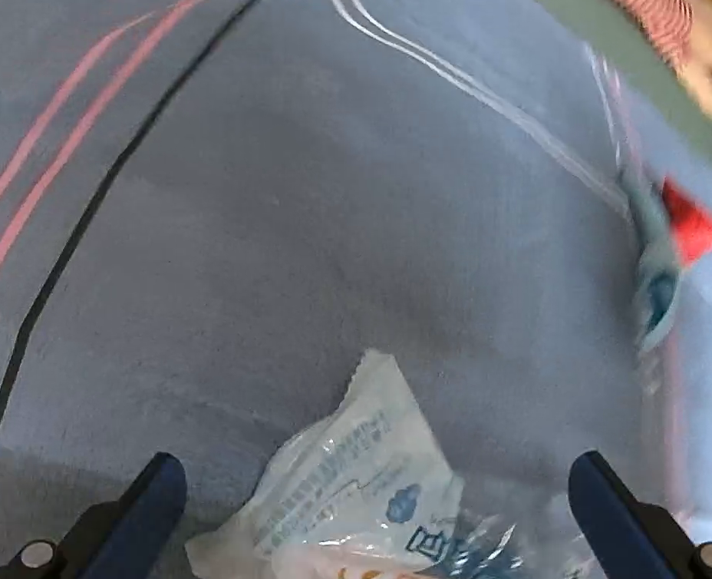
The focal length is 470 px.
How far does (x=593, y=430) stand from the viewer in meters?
0.204

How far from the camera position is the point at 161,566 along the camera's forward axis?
0.105 metres

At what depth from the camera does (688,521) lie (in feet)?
0.724

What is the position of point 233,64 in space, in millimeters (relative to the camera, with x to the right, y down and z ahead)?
(-54, -99, 185)

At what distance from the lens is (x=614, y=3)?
0.759m

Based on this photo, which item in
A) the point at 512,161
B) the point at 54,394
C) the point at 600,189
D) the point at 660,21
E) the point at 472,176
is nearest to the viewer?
the point at 54,394

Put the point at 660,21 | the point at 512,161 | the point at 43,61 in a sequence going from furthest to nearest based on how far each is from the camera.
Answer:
the point at 660,21
the point at 512,161
the point at 43,61

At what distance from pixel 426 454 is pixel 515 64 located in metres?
0.300

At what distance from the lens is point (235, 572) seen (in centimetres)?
11.3

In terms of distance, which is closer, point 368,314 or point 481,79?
point 368,314

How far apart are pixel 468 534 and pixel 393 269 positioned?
10.4cm

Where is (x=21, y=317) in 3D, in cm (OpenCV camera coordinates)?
(-9.8, 0.6, 11.2)

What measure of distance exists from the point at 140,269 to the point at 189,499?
7.0 centimetres

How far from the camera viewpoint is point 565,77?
14.39 inches

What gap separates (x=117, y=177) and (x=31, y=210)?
32 mm

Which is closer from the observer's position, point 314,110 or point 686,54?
point 314,110

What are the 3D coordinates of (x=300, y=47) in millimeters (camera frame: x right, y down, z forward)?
(-28, -119, 209)

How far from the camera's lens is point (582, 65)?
16.23 inches

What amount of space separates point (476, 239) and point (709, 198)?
497mm

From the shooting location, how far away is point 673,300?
0.252 meters

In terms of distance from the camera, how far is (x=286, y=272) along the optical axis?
0.160 m

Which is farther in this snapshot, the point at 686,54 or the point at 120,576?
the point at 686,54

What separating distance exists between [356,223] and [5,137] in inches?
5.48
